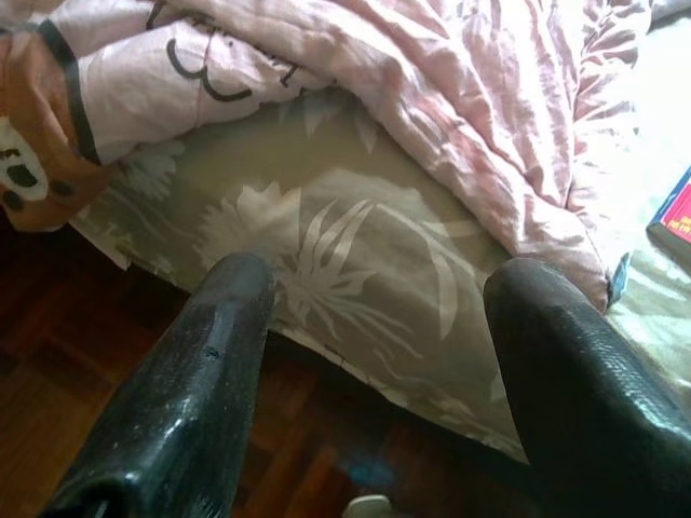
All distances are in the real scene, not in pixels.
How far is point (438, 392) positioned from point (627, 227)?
0.190 m

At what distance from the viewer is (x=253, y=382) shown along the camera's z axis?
0.252 feet

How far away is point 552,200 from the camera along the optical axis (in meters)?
0.283

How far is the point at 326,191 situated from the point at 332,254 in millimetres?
43

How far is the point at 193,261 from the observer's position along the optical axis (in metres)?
0.392

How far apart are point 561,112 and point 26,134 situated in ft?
1.157

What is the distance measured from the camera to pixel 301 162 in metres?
0.299

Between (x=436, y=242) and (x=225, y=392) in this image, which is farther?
(x=436, y=242)

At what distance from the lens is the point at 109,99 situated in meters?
0.259

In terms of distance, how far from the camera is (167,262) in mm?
422

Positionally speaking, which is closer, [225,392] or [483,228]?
[225,392]

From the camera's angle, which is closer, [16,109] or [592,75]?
[16,109]

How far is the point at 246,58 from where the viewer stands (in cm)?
26.9

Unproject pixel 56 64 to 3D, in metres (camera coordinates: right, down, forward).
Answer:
(-0.172, -0.116, 0.256)

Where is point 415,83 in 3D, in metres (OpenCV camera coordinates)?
(0.044, -0.113, 0.277)

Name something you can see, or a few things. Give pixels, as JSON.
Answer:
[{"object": "dark wooden parquet floor", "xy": [64, 398]}]

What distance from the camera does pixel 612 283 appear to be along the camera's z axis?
0.264 meters

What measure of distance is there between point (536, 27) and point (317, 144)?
18.7cm
